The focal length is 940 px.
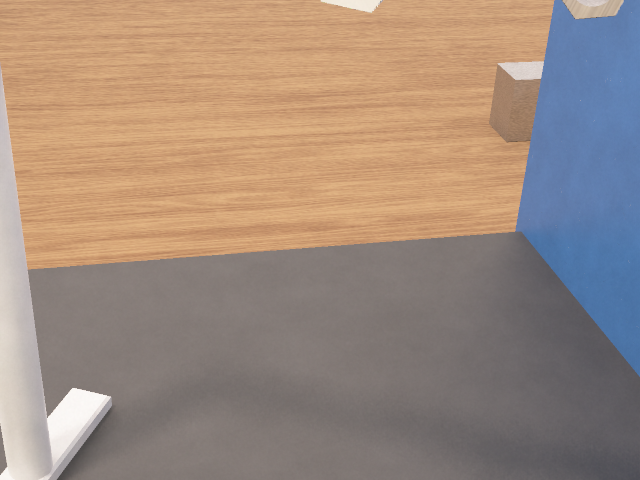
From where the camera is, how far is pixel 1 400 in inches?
21.84

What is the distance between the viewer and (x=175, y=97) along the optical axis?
347.1 cm

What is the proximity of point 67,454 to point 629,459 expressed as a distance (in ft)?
1.235

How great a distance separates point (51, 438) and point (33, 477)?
39 millimetres

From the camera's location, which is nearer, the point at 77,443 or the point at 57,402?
the point at 77,443

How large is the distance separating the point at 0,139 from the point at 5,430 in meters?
0.191

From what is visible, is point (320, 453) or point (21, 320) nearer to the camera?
point (21, 320)

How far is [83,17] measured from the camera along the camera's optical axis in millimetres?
4248

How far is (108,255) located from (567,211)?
72.70 inches

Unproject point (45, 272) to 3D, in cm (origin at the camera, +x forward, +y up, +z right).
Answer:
(81.4, -2.8, -23.7)

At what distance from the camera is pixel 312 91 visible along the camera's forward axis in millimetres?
3584

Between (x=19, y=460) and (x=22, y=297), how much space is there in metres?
0.116

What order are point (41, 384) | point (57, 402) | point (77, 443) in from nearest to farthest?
point (41, 384)
point (77, 443)
point (57, 402)

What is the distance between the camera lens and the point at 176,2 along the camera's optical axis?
4.513m

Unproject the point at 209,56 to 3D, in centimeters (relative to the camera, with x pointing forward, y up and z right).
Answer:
(387.3, 75.4, -45.4)

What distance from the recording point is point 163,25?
419.9 centimetres

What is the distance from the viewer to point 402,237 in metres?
2.645

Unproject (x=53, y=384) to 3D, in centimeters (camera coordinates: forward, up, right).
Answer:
(68.5, -10.5, -19.4)

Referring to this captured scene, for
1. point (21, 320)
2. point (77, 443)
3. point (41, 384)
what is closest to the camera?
point (21, 320)

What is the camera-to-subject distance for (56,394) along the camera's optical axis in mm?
676

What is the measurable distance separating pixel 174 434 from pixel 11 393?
13.2cm

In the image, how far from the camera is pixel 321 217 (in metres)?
2.726

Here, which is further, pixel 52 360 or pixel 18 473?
pixel 52 360
